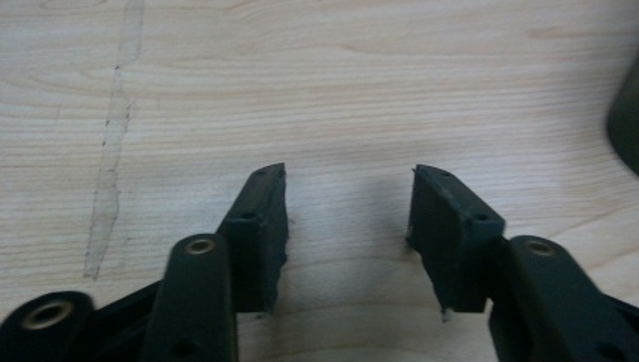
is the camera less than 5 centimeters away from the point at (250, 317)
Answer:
no
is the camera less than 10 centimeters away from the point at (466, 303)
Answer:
yes
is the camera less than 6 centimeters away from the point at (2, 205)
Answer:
no
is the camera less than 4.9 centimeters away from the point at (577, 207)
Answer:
no
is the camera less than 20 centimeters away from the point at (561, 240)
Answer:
yes
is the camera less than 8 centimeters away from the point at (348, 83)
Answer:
no
